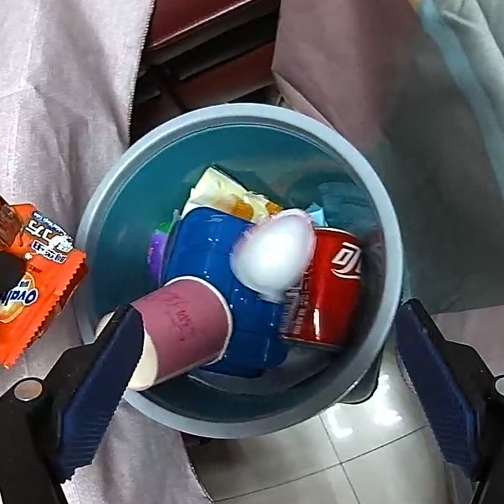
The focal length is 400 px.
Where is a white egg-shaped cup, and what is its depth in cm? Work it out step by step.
Pixel: (272, 250)
Edge pixels: (249, 287), (305, 212)
Apparent size = √((305 - 249)² + (287 - 212)²) = 94 px
True size ≈ 7.3 cm
Distance = focal length × true size / apparent size = 400 × 7.3 / 94 = 31.1 cm
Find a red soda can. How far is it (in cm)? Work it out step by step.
Pixel: (331, 285)
Edge pixels: (312, 344), (347, 233)
Apparent size = √((347 - 312)² + (344 - 233)²) = 116 px
True size ≈ 9.0 cm
Distance = focal length × true size / apparent size = 400 × 9.0 / 116 = 31.0 cm
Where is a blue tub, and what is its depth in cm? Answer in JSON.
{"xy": [204, 259], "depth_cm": 30.8}
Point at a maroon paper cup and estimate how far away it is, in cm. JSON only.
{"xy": [181, 325], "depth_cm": 24.9}
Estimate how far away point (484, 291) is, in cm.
20.0
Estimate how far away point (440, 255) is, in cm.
25.3
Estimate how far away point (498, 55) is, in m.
0.14
